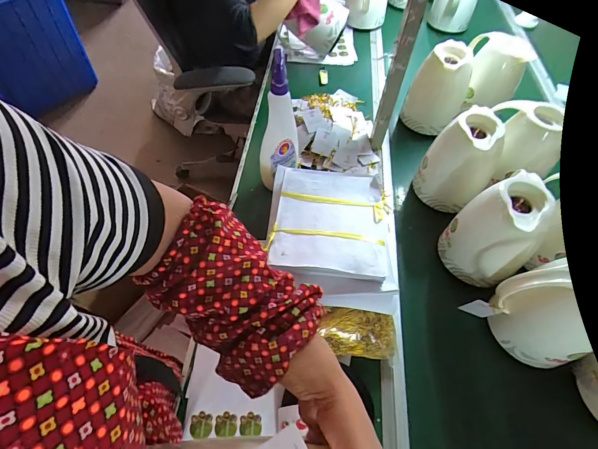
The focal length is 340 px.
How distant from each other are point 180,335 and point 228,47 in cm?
93.2

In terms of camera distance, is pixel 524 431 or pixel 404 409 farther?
pixel 524 431

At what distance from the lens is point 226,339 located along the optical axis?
0.32 metres

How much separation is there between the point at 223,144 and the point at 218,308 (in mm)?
1160

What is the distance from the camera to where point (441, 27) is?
1.08 m

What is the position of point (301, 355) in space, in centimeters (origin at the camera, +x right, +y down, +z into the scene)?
(0.2, 12.3, 32.2)

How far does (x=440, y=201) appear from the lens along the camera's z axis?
2.436ft

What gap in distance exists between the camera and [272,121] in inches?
24.59

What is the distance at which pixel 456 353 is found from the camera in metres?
0.74

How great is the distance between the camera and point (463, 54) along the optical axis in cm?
75.1

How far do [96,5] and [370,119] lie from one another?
965mm

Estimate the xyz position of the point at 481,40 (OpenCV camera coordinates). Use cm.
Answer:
(45.0, -45.5, 84.3)

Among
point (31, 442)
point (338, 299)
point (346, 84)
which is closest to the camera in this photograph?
point (31, 442)

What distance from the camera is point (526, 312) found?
0.56m

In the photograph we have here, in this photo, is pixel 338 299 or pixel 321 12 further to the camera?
pixel 321 12

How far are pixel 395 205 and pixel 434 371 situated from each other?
37.8 cm

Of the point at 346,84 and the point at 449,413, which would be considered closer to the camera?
the point at 449,413

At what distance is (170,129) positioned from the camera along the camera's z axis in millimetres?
1453

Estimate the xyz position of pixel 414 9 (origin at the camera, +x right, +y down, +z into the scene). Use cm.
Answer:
(19.8, -37.0, 58.6)

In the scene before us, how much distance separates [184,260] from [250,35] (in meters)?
0.57

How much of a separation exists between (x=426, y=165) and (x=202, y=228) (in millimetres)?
550

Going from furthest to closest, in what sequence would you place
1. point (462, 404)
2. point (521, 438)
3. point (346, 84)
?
point (346, 84) > point (462, 404) > point (521, 438)

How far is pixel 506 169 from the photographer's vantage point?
715mm
